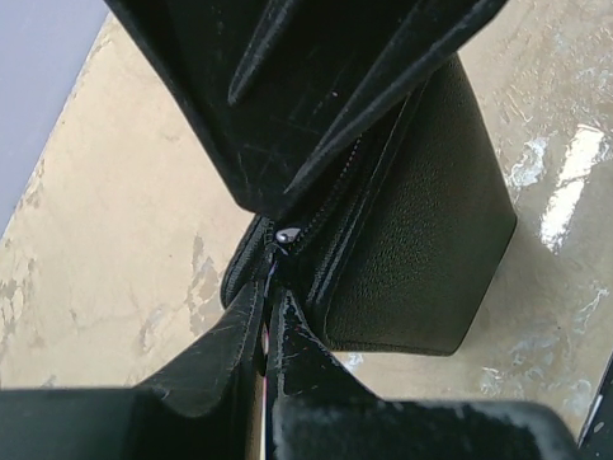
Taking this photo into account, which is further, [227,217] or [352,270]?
[227,217]

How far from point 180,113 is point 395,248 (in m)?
0.415

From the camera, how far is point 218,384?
7.7 centimetres

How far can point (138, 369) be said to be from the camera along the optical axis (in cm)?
46.4

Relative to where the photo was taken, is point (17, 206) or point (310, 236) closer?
point (310, 236)

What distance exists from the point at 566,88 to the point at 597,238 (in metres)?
0.103

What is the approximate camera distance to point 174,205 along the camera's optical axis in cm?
50.0

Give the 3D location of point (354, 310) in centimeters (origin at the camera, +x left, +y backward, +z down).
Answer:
(-1.7, -17.2, 2.8)

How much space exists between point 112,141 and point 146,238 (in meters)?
0.160

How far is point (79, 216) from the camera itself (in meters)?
0.588

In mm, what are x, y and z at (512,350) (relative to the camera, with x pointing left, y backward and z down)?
(-124, -300, 72)

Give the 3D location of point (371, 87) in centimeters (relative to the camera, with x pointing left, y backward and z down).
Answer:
(-1.2, -9.0, -2.6)

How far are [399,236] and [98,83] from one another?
59.9cm

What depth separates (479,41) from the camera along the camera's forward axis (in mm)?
367

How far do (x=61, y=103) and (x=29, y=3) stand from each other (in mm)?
133

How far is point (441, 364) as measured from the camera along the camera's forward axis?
320mm

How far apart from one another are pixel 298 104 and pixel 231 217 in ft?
1.188

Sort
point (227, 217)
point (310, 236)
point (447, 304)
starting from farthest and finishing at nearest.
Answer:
point (227, 217) → point (447, 304) → point (310, 236)

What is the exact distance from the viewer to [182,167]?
0.510 meters

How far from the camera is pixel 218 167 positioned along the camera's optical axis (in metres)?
0.110

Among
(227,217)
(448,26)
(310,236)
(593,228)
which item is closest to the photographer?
(448,26)

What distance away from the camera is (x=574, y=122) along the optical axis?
31.5 cm

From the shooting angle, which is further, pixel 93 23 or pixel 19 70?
pixel 93 23
